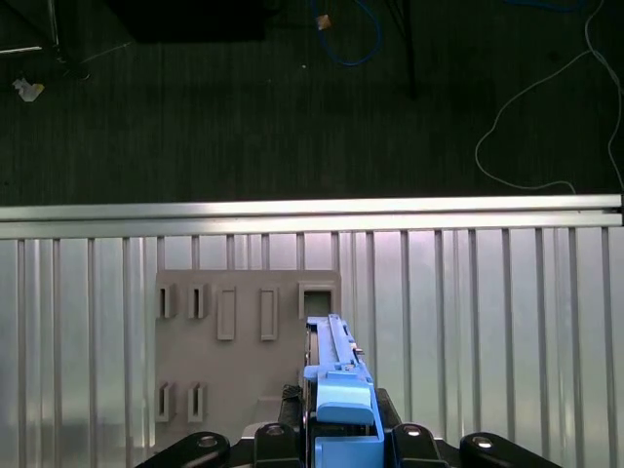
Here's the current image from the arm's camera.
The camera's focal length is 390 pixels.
Input: Tell me which of pixel (25, 370) and pixel (198, 62) is more distant from the lens.
Output: pixel (198, 62)
Input: Estimate the true distance between pixel (198, 62) and pixel (25, 370). Write numbers in words.
Output: one hundred nine centimetres
Input: Does pixel (58, 196) fall at a range of less than 80 centimetres from the camera? Yes or no?
Output: no
Input: Pixel (83, 106) further away than pixel (487, 317)? Yes or no?
Output: yes
Input: Check whether the distance from the camera to pixel (432, 44) is below 60 centimetres. Yes or no?
Output: no
Input: distance pixel (58, 196) and pixel (479, 370)
Write numbers in words.
Output: one hundred thirty-one centimetres
Input: What's the straight distance from pixel (83, 106) over to pixel (487, 317)? Write numbers in words.
Output: one hundred thirty-four centimetres
Input: how far away is pixel (479, 370) from the camera in this shot
Write numbers in words.
Output: forty-five centimetres
